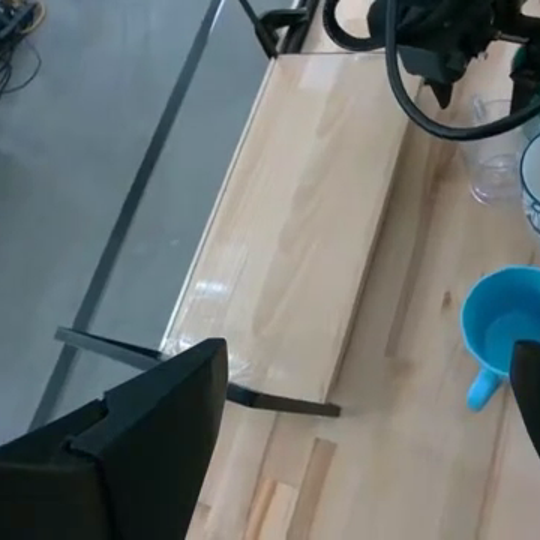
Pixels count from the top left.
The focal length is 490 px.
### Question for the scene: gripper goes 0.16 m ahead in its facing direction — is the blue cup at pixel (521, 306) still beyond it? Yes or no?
Yes

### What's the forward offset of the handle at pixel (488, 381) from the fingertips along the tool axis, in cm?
22.1 cm

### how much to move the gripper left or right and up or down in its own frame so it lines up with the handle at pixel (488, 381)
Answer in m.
Right 0.111 m, down 0.146 m

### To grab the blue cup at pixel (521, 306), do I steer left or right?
Right

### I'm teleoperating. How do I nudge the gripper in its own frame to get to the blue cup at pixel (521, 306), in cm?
Right 16.3 cm, down 12.0 cm, forward 30.1 cm

